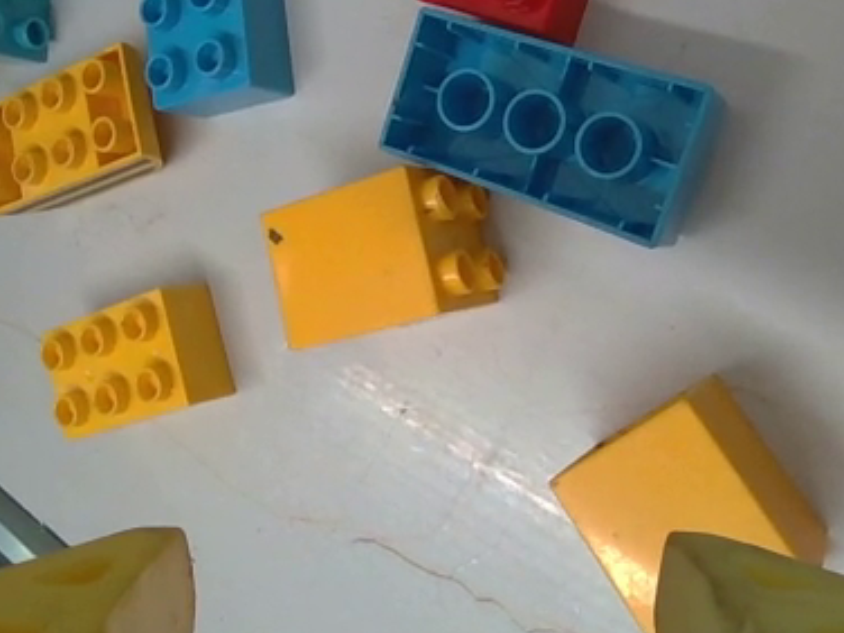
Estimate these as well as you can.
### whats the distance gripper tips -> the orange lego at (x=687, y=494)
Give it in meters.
That's about 0.078 meters.

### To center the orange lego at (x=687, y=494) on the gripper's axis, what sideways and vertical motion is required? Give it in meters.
Move the gripper 0.047 meters to the right and 0.035 meters down.

